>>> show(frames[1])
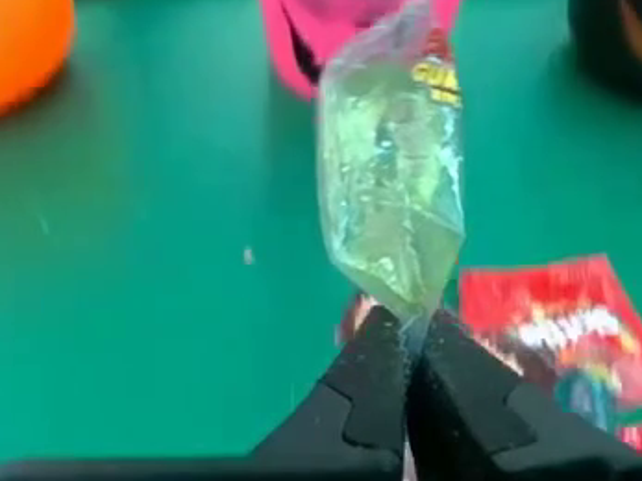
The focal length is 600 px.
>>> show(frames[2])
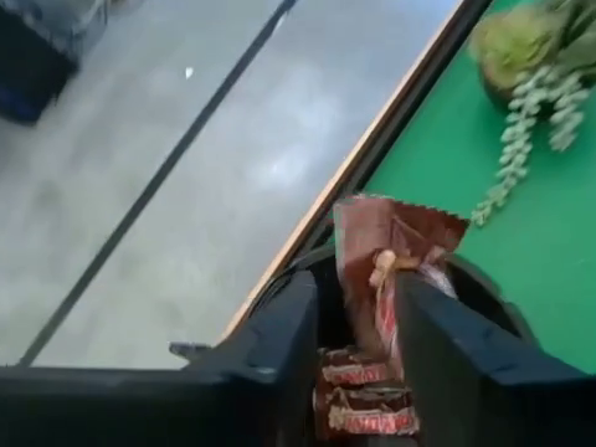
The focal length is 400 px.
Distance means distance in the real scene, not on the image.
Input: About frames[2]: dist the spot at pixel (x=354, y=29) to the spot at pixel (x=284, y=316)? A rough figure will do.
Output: That's roughly 180 cm.
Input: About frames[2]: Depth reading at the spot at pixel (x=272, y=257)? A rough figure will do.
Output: I'd say 140 cm.
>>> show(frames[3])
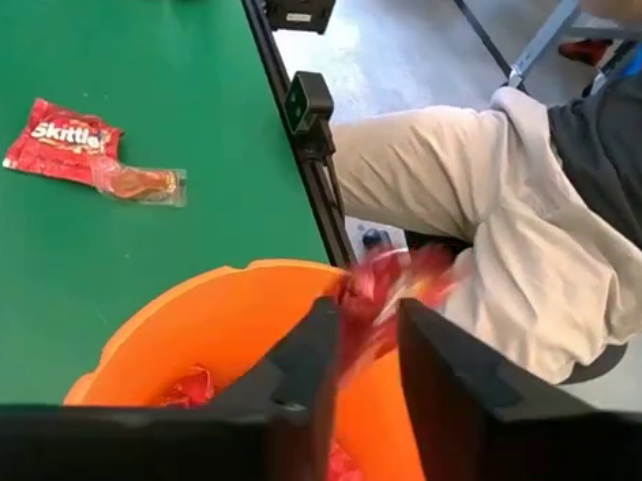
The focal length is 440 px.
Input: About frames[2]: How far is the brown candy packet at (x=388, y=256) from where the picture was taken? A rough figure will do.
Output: About 12 cm.
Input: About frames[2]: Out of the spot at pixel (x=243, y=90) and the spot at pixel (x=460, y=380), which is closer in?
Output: The spot at pixel (x=460, y=380) is the nearer one.
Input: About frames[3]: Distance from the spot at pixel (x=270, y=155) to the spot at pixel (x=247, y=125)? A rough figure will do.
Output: Roughly 4 cm in a straight line.
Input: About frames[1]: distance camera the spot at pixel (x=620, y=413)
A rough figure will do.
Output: About 24 cm from the camera.
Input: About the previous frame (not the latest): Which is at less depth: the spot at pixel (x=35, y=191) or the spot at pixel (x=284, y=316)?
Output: Going with the spot at pixel (x=284, y=316).
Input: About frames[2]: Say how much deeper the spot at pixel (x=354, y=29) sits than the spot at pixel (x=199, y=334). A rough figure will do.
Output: About 26 cm.
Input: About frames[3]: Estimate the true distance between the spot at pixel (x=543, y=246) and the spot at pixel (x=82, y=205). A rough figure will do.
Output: That's roughly 54 cm.
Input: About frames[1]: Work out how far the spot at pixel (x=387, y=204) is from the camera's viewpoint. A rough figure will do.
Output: 10 cm from the camera.
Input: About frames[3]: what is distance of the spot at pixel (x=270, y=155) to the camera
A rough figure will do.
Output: 41 cm.
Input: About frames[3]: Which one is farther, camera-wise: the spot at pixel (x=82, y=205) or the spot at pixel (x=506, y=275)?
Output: Probably the spot at pixel (x=506, y=275).
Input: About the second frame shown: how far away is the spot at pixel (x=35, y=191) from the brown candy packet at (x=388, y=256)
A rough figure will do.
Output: Approximately 244 cm.
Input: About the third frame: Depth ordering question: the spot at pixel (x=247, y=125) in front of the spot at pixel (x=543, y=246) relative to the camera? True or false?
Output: True.
